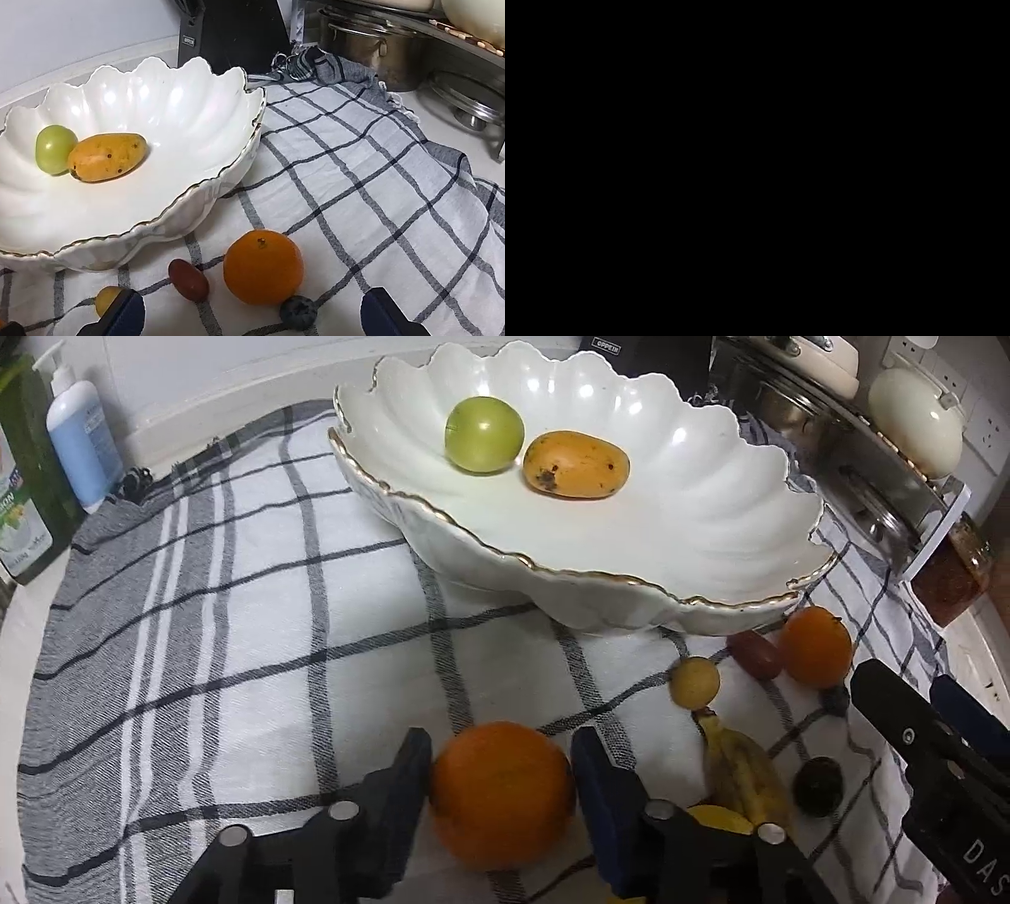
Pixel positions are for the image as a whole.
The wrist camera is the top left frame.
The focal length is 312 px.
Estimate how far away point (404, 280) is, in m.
0.19
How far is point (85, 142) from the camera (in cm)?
24.6
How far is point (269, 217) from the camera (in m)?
0.24
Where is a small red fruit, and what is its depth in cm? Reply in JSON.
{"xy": [188, 279], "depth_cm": 18.2}
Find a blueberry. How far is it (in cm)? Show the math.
Pixel: (298, 312)
Edges: (279, 309), (317, 317)
Size in the image = sqrt((317 - 279)^2 + (317 - 309)^2) = 39 px
Actual size ≈ 2.2 cm
Depth = focal length * actual size / size in the image = 312 * 2.2 / 39 = 17.6 cm
